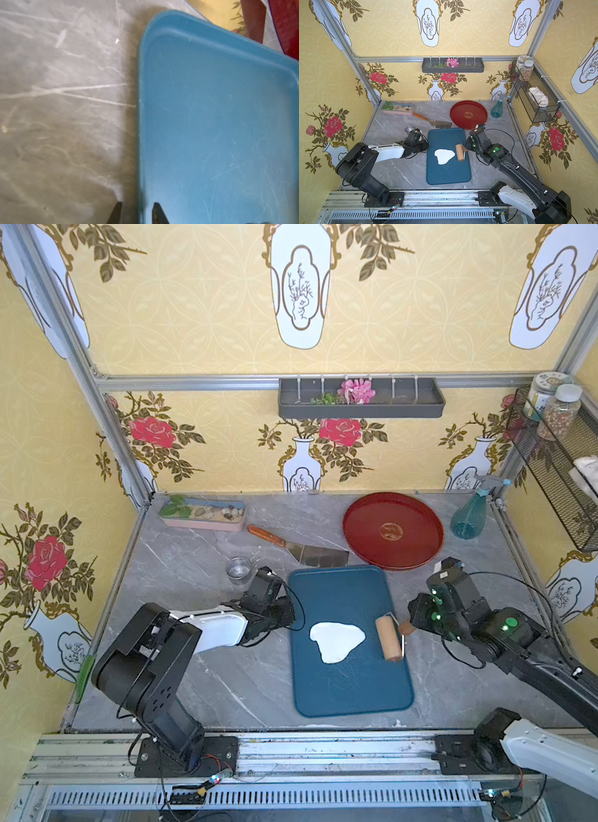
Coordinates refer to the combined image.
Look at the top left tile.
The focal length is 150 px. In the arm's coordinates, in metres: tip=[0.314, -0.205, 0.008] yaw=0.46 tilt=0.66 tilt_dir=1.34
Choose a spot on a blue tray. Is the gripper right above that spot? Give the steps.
Blue tray: pixel (222, 110)
Where the gripper would land: (130, 205)
Offset right in the image ≈ 0.091 m
Offset up in the image ≈ 0.063 m
Image right, in the arm's axes = (cos(yaw), sin(yaw)) = (cos(0.46), sin(0.46)) = (0.896, 0.444)
Image up, in the arm's axes = (-sin(yaw), cos(yaw)) = (-0.444, 0.896)
Move = offset right × image right + offset up × image up = 0.091 × (0.896, 0.444) + 0.063 × (-0.444, 0.896) = (0.054, 0.097) m
Target = tip + move = (0.314, -0.205) + (0.054, 0.097) = (0.368, -0.108) m
Length of the move = √(0.054² + 0.097²) = 0.111 m
Lined up (within 0.02 m)? 0.111 ≥ 0.02, so no
